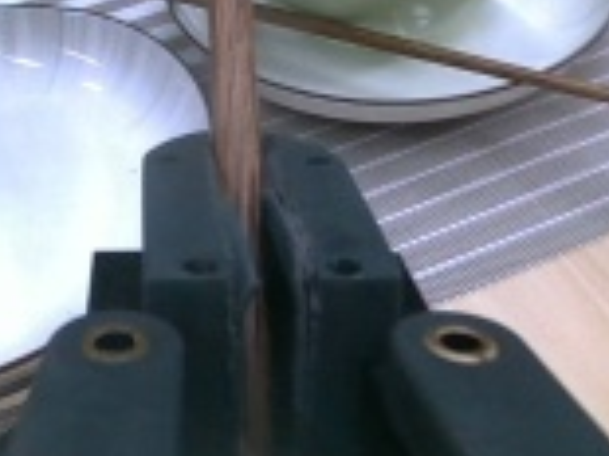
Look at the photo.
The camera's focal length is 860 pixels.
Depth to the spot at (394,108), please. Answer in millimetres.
299 mm

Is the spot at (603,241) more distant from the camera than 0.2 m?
yes

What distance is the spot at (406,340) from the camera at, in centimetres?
7 cm

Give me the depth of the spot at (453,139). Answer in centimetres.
33 cm

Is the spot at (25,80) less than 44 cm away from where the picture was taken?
yes

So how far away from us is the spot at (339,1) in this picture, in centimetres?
31 cm

